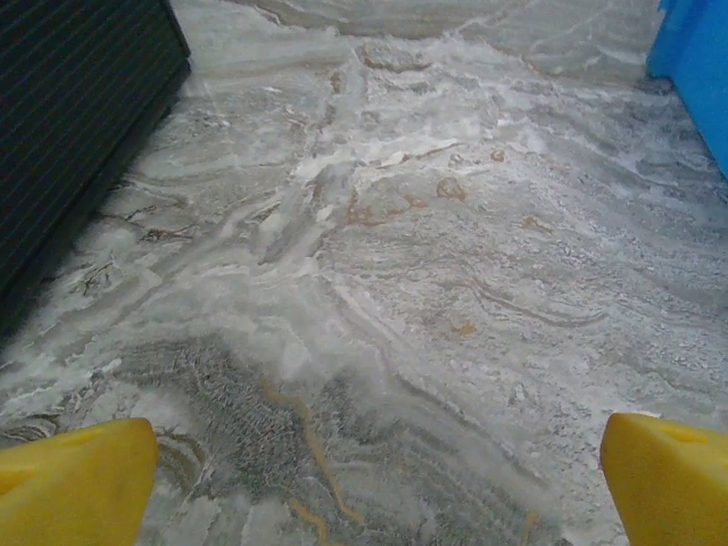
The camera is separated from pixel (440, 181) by 21.9 cm.
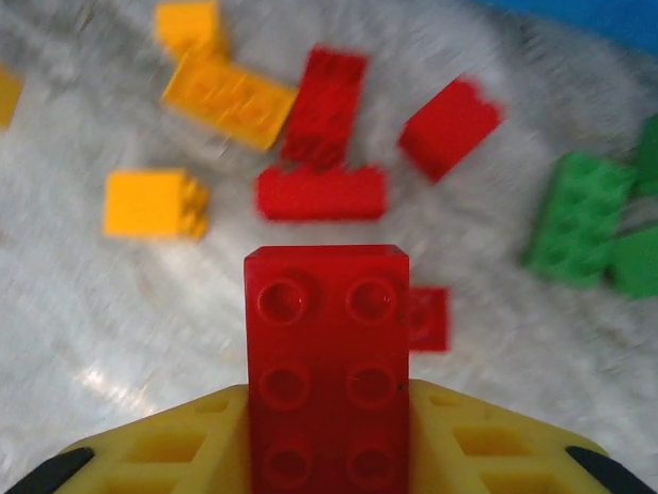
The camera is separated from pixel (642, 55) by 23.4 cm.
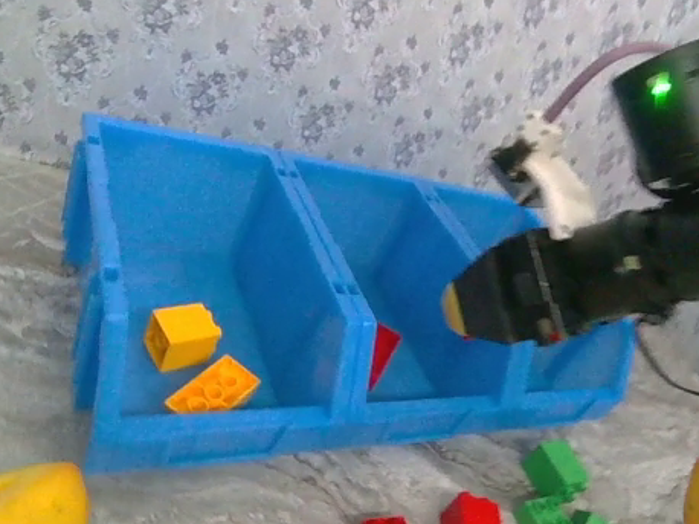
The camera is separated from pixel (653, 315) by 32.8 cm.
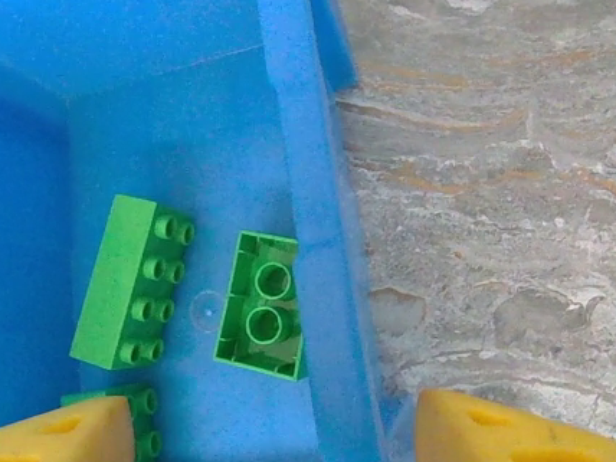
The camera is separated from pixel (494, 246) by 21.1 cm.
